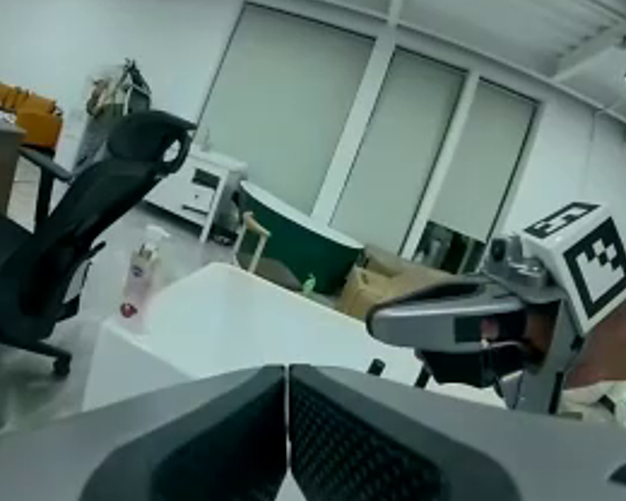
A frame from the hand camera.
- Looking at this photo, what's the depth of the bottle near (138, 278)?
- 0.74 m.
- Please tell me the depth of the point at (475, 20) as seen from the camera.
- 2.90 m.
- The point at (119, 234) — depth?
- 2.60 m.
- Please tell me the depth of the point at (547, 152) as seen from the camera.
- 3.31 m.
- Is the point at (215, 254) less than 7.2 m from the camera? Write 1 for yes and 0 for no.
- 1
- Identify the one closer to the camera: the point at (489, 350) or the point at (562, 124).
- The point at (489, 350).
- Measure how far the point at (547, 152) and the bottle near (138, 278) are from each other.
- 3.92 m.
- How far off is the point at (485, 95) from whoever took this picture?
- 3.36 m.
